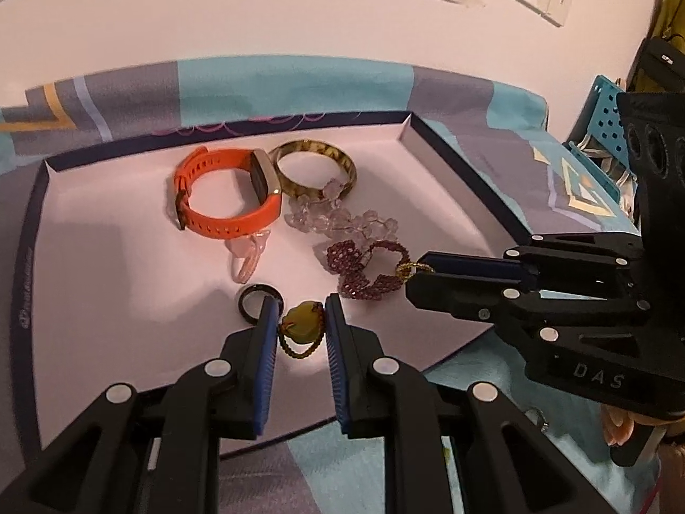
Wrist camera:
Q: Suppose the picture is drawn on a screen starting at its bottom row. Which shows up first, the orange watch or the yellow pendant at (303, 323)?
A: The yellow pendant
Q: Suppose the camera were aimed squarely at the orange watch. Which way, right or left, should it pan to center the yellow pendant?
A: Right
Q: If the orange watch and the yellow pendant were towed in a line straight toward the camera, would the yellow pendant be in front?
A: Yes
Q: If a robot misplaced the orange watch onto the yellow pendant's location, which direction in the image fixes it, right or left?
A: Left
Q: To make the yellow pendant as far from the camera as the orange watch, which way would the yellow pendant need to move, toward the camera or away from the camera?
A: Away from the camera
